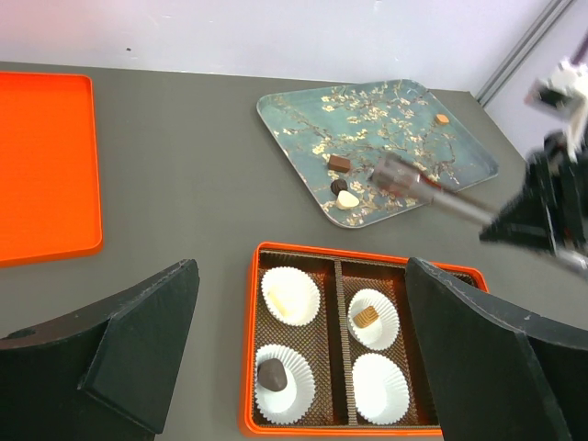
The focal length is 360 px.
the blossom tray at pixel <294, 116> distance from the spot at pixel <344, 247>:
28.2 centimeters
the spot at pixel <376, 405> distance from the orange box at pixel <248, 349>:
15.6 centimeters
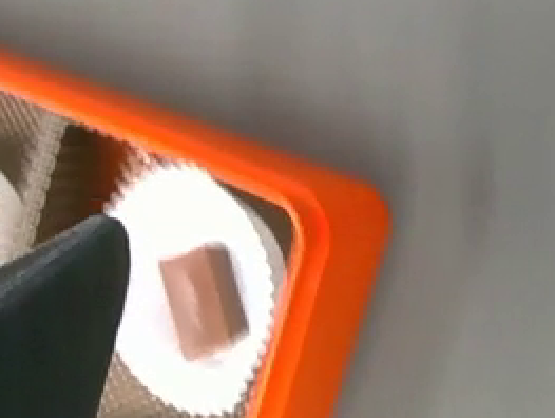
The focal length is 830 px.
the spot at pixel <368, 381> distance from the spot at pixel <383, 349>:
1.2 centimeters
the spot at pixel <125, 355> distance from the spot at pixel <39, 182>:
6.5 centimeters
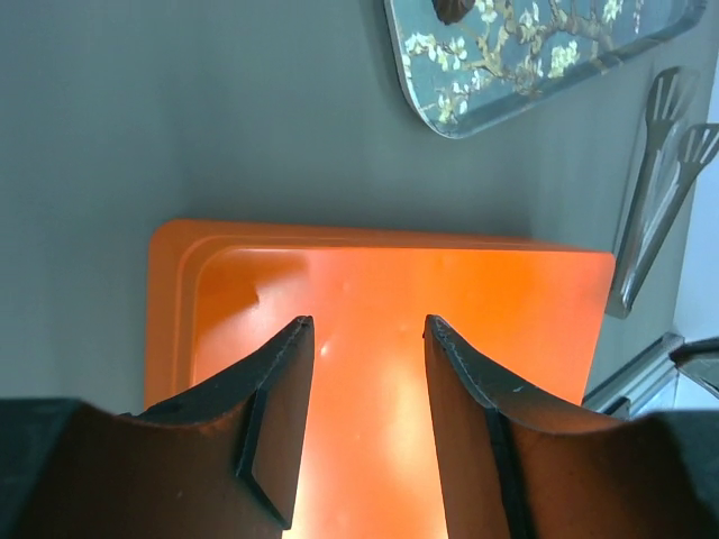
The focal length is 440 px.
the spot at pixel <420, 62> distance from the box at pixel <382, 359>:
18.1 centimeters
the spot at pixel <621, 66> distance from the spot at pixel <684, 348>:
29.8 centimeters
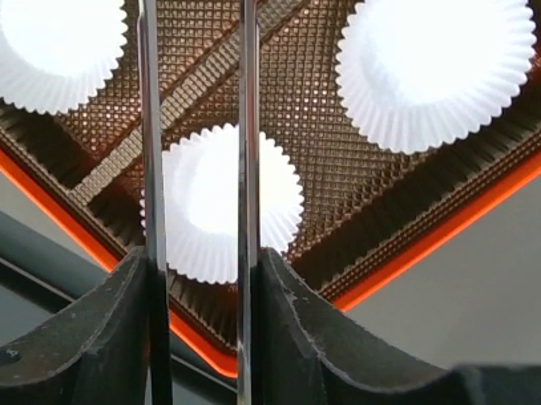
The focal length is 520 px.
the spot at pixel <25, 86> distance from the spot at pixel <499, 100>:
19.5 centimeters
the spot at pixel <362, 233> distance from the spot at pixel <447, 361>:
10.8 centimeters
